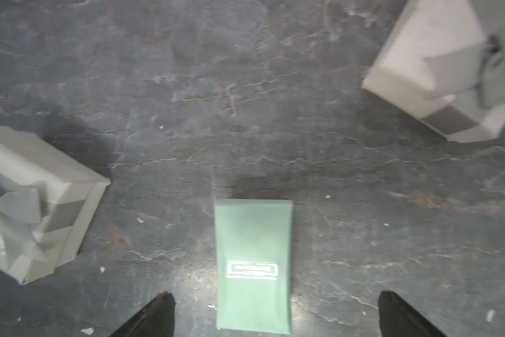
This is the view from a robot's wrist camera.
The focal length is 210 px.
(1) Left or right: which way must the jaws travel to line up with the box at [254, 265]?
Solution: Left.
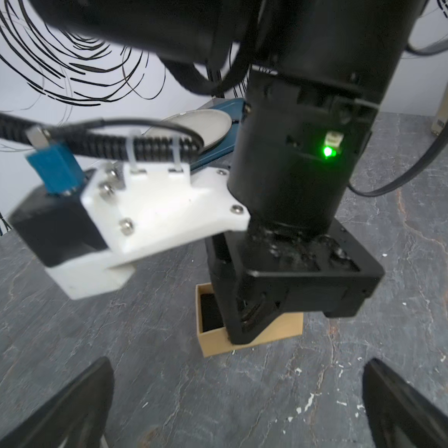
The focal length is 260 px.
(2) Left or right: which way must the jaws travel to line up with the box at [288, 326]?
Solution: Right.
